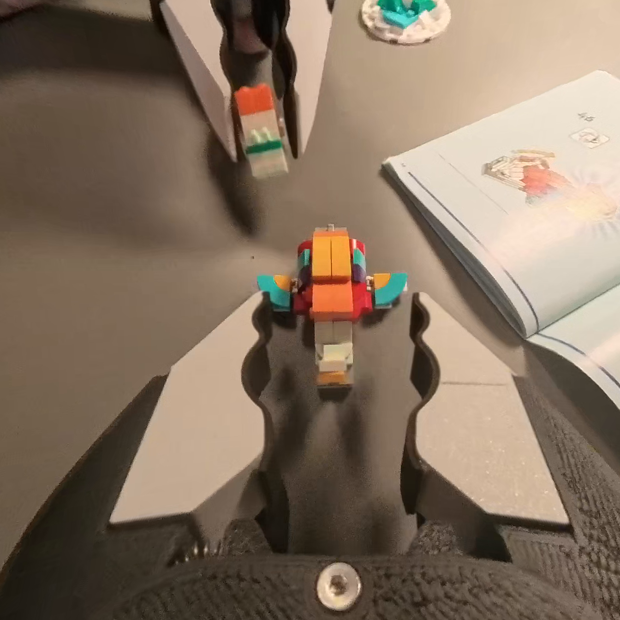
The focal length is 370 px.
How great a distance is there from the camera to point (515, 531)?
5.6cm

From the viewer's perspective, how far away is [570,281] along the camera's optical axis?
0.165m

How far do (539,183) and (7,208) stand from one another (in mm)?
288

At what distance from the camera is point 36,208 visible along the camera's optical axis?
8.63 inches

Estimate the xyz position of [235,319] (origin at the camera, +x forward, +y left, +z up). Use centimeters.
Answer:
(11.8, 2.2, -0.4)

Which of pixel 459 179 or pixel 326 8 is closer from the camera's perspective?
pixel 326 8

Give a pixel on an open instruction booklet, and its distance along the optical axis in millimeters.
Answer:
[595,269], 167 millimeters

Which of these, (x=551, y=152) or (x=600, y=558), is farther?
(x=551, y=152)

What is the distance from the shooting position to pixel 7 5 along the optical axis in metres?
0.286

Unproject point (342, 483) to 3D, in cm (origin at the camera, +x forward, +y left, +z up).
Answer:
(14.4, -1.4, -7.0)

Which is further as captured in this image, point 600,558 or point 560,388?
point 560,388

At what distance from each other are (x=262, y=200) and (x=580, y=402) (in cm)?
18.5

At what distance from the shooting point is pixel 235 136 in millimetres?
182

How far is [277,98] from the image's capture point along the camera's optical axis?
0.801 feet

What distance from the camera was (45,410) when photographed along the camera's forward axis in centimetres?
16.8

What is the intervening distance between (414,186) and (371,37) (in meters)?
0.143

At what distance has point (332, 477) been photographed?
0.145 m

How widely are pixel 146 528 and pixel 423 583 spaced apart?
45 mm
